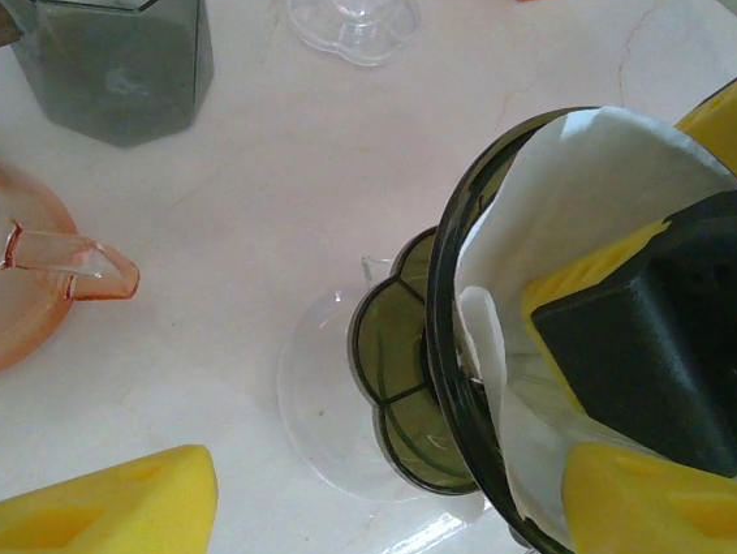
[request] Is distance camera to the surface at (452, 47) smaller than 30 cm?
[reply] No
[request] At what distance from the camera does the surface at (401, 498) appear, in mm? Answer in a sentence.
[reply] In this image, the depth of the surface at (401, 498) is roughly 268 mm.
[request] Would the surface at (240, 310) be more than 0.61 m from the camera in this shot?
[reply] No
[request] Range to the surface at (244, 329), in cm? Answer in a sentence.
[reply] Along the camera's viewing axis, the surface at (244, 329) is 26.5 cm out.
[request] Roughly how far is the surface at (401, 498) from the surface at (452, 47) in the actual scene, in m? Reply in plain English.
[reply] Straight-line distance, the surface at (401, 498) to the surface at (452, 47): 0.292 m.
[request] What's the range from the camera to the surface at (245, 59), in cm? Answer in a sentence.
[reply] The surface at (245, 59) has a depth from the camera of 30.3 cm.
